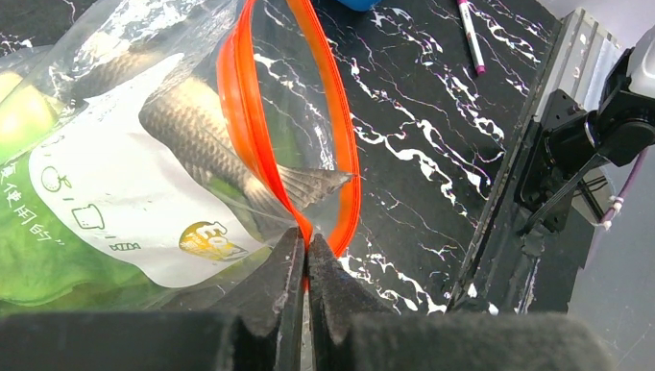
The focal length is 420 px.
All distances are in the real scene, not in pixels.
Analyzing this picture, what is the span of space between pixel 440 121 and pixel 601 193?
0.810 feet

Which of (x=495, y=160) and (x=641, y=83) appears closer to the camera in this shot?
(x=641, y=83)

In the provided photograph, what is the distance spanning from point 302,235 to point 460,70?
436 millimetres

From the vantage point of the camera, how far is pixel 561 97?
563 mm

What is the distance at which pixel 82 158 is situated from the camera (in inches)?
5.27

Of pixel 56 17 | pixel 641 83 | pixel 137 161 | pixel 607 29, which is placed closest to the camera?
pixel 137 161

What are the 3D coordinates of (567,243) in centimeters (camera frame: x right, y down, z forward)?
(27.4, 6.7, 48.2)

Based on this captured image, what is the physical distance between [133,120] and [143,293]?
6.7cm

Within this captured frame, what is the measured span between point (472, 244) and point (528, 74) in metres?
0.274

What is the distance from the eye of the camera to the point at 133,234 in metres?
0.139

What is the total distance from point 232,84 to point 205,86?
1.5 centimetres

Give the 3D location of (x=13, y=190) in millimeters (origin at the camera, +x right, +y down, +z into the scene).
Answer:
(-112, 2, 142)

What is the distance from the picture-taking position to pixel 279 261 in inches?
4.43

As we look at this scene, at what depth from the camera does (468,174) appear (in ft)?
1.499

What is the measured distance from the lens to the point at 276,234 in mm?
139

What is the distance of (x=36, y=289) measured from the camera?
15.5 centimetres

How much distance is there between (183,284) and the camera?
0.150 m

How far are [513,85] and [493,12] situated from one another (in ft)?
0.373

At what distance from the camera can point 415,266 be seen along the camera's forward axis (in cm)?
39.2

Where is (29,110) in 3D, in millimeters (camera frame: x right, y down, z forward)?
(-121, -31, 163)

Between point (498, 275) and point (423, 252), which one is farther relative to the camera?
point (498, 275)

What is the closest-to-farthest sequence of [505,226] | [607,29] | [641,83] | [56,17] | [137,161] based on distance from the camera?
[137,161] < [56,17] < [641,83] < [505,226] < [607,29]

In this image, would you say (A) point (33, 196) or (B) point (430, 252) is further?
(B) point (430, 252)
